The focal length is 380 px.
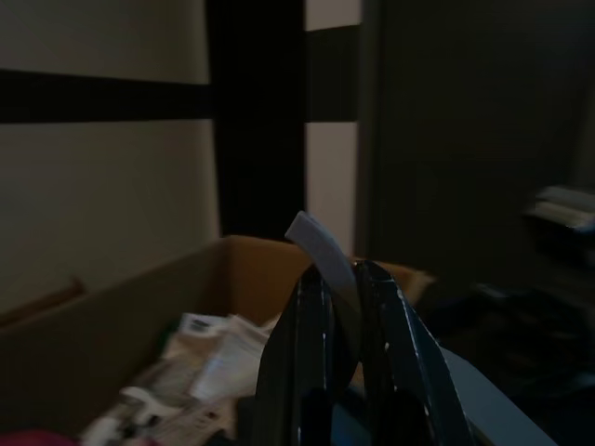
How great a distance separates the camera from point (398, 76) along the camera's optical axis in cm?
86.8

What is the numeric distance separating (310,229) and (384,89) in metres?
0.87

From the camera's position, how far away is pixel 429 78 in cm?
84.9

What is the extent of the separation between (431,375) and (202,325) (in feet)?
1.23

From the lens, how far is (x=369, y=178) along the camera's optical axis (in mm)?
940

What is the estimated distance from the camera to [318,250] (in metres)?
0.09

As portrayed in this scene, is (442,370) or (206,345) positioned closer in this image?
(442,370)

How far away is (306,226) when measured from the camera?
0.09 metres

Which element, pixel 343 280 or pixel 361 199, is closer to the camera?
pixel 343 280

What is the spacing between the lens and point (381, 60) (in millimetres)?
881

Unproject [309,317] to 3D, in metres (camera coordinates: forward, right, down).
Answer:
(0.078, 0.001, 0.019)

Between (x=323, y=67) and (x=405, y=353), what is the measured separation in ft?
3.09

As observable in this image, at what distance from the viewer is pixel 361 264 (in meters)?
0.09

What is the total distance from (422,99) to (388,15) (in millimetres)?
208

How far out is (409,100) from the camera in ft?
2.86

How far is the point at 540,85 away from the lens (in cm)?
82.2

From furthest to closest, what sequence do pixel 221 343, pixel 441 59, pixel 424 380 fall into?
pixel 441 59 > pixel 221 343 > pixel 424 380

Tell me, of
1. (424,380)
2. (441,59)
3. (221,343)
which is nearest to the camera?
(424,380)

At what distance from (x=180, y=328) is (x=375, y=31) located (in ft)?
2.48

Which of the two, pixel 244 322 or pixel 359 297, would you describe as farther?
pixel 244 322

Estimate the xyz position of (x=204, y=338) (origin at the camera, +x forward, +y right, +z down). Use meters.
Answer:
(0.394, -0.102, 0.121)

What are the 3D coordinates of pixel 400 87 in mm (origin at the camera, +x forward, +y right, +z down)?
(872, 226, -310)

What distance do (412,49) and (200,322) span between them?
754mm
